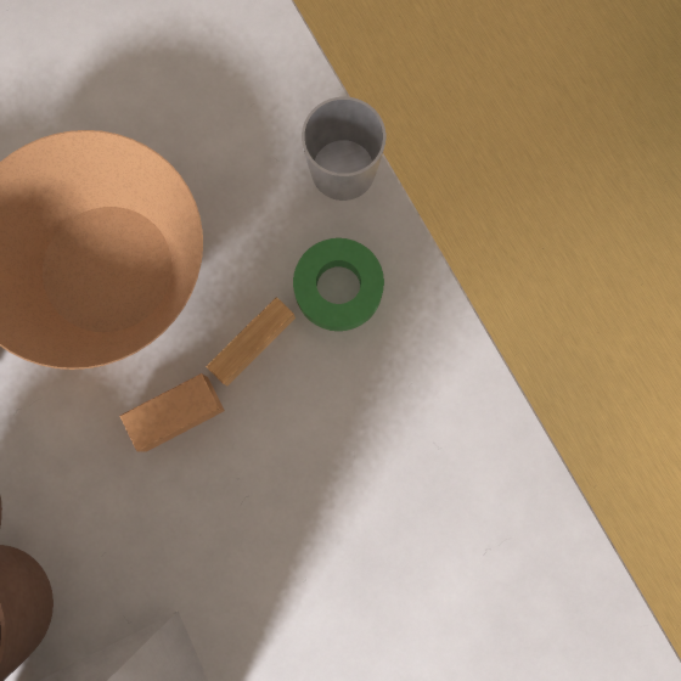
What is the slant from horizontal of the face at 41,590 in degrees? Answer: 84
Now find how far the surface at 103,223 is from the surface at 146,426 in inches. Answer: 6.2
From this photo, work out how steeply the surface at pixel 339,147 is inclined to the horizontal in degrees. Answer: 1
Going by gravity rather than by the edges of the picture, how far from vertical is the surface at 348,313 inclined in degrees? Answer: 90
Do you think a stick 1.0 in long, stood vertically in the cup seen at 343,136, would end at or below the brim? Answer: Yes.
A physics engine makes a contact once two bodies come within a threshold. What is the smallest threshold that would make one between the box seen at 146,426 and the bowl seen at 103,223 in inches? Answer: 1.5
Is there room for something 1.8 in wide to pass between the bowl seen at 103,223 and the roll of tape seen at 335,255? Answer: Yes.
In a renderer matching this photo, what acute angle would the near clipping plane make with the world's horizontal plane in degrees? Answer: 9
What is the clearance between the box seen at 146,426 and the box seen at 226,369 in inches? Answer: 0.2
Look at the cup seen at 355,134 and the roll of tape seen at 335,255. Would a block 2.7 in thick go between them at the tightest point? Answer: No.
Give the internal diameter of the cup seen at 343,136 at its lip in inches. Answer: 2.1
